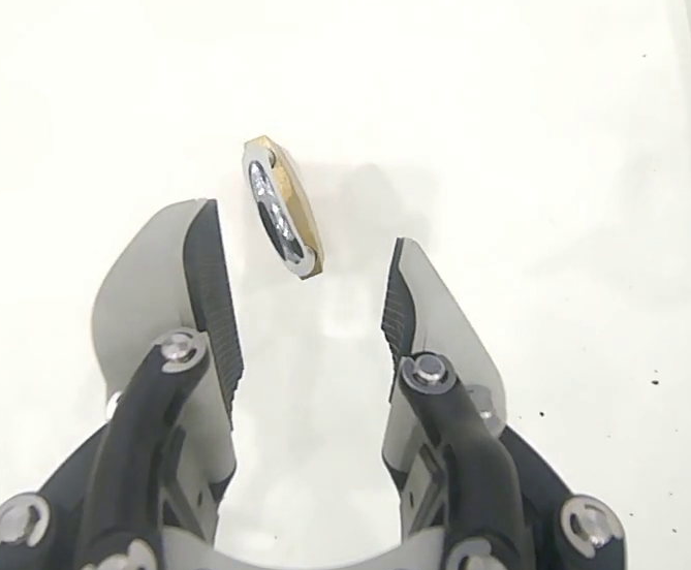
farther from lens, the surface at (433, 164) or the small brass padlock @ (280, 201): surface at (433, 164)
farther of the surface at (561, 39) and the surface at (429, 381): surface at (561, 39)
the surface at (627, 50) depth (millimetres): 171
farther from lens, the surface at (287, 141) or the surface at (195, 351): surface at (287, 141)
the surface at (304, 213) depth from viewpoint (millimetres): 164
